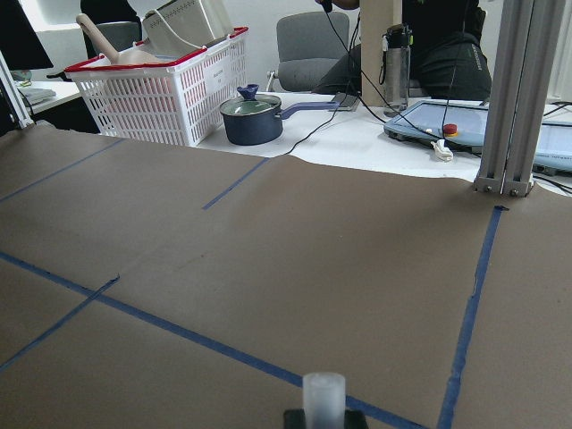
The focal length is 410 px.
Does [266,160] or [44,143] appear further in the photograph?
[44,143]

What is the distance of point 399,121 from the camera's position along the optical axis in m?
1.034

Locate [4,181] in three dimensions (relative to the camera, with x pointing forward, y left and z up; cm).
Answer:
(84.4, 58.0, 6.4)

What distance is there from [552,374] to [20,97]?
1276 millimetres

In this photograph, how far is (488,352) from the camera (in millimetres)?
368

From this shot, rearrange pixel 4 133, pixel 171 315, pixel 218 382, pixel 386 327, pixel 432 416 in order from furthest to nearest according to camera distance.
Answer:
pixel 4 133 > pixel 171 315 > pixel 386 327 > pixel 218 382 > pixel 432 416

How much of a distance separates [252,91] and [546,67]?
2.480ft

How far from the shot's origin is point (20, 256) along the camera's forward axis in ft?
1.959

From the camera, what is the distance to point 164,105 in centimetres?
103.9

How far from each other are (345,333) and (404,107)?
891mm

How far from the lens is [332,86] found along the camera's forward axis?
144.6 cm

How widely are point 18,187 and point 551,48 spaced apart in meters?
0.907

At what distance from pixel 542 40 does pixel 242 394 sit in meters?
0.485

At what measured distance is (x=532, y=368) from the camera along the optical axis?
34.9 cm

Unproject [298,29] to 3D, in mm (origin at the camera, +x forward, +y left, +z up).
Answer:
(2370, -63, 1051)

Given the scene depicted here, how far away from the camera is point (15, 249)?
61.5 centimetres

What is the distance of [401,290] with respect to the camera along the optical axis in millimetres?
448

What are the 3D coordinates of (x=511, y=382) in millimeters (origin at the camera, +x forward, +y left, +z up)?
(341, -186, -140)

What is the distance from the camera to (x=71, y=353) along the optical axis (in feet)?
1.403

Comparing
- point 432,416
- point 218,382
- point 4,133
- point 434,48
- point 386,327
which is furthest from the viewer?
point 434,48

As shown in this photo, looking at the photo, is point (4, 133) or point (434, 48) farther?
point (434, 48)

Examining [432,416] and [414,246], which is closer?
[432,416]

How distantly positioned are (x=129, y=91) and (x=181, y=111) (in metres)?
0.142
